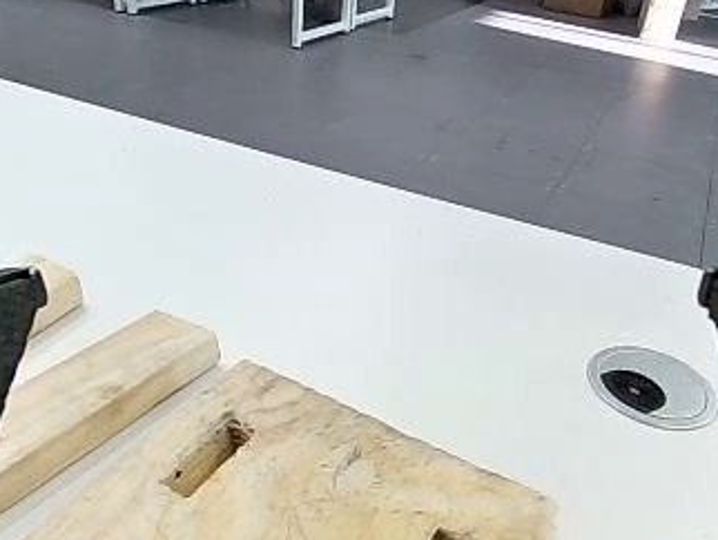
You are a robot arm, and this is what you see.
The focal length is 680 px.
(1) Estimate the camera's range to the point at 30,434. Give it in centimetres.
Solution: ~24.8 cm
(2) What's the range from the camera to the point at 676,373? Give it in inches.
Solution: ~13.0 in
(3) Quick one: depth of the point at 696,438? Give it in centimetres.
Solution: ~29.4 cm
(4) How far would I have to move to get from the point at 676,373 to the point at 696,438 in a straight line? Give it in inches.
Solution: ~1.7 in
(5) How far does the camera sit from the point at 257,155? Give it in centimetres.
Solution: ~53.2 cm
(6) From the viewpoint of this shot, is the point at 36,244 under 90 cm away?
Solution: Yes
